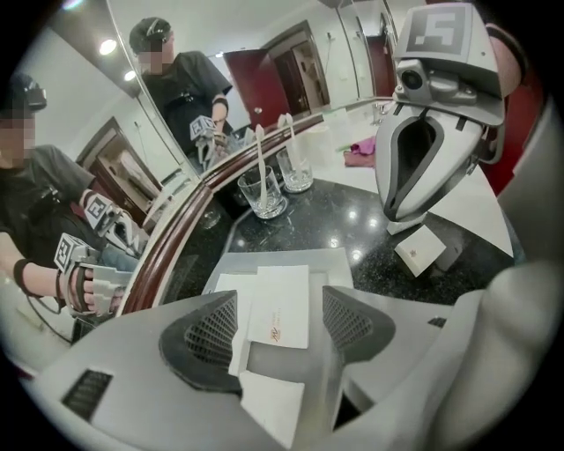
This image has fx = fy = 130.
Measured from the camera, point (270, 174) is 25.3 centimeters away.
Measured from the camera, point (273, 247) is 23.8 centimeters away.
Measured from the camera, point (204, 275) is 20.9 centimeters away.
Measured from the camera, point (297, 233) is 24.3 centimeters away.
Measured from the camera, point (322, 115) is 36.0 centimeters away.
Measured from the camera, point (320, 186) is 31.8 centimeters away.
